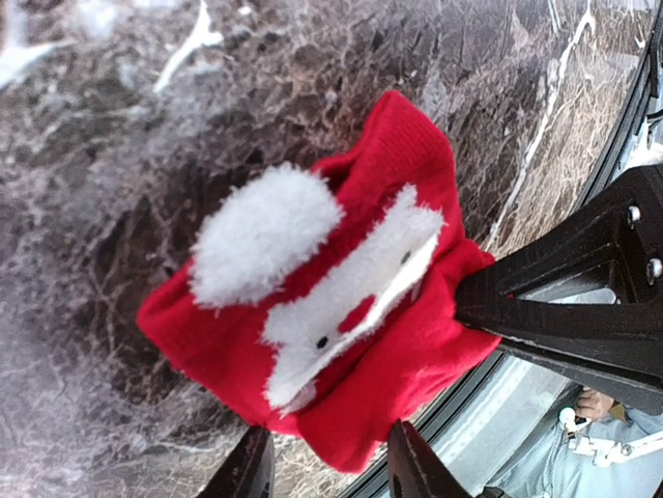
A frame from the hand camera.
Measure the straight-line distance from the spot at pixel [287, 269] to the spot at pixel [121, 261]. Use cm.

3.6 centimeters.

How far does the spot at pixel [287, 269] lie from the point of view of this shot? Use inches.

3.1 inches.

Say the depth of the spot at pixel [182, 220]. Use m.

0.065 meters.

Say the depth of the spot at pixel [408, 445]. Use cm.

7.3 centimeters.

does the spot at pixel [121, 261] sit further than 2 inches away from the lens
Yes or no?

Yes.

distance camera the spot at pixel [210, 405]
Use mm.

87 millimeters.

